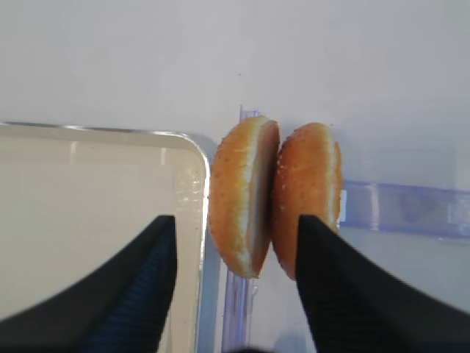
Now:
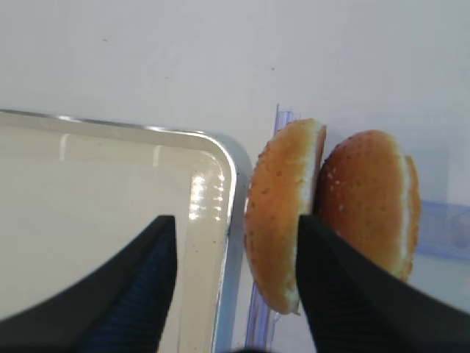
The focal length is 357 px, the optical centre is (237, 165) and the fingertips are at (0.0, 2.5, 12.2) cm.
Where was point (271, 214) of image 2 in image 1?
[221, 192]
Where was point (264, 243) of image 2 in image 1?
[217, 216]
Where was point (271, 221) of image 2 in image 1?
[221, 198]
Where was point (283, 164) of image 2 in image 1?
[231, 152]
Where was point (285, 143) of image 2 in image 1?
[234, 135]
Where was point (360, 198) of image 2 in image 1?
[296, 177]
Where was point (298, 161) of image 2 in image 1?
[242, 149]
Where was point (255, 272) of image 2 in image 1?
[214, 240]
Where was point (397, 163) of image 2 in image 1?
[325, 148]
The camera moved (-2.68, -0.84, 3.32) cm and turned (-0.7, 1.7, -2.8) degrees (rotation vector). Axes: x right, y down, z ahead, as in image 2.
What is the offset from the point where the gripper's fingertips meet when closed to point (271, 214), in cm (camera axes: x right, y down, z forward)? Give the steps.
Match in image 1: (221, 192)
Lens distortion: small
Without the rotation = (221, 192) rotated by (0.7, -1.7, 2.8) degrees = (209, 187)
Disparity in x = 209 − 271 = -62 px
Pixels from centre = 209 − 237 = -28 px
Depth = (focal length × move right − pixels from centre × move ahead) / disparity = (357 × (-2.68) − (-28) × 3.32) / (-62) = (-956.76 − (-92.96)) / (-62) = -863.8 / (-62) = 13.9 cm
Right of the camera = (x − centre x) × depth / focal length = (271 − 237) × 13.9 / 357 = 1.3 cm
Down from the camera = (y − centre y) × depth / focal length = (214 − 165) × 13.9 / 357 = 1.9 cm
Offset = (right, down, depth) − fingertips = (1.3, 1.9, 13.9) − (0.0, 2.5, 12.2) = (1.3, -0.6, 1.7) cm
Between the fingers? no
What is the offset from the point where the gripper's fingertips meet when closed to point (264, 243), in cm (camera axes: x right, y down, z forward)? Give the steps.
Match in image 1: (217, 216)
Lens distortion: small
Without the rotation = (217, 216) rotated by (0.7, -1.7, 2.8) degrees = (204, 210)
Disparity in x = 204 − 264 = -60 px
Pixels from centre = 204 − 237 = -33 px
Depth = (focal length × move right − pixels from centre × move ahead) / disparity = (357 × (-2.68) − (-33) × 3.32) / (-60) = (-956.76 − (-109.56)) / (-60) = -847.2 / (-60) = 14.1 cm
Right of the camera = (x − centre x) × depth / focal length = (264 − 237) × 14.1 / 357 = 1.1 cm
Down from the camera = (y − centre y) × depth / focal length = (243 − 165) × 14.1 / 357 = 3.1 cm
Offset = (right, down, depth) − fingertips = (1.1, 3.1, 14.1) − (0.0, 2.5, 12.2) = (1.1, 0.6, 1.9) cm
Between the fingers? no
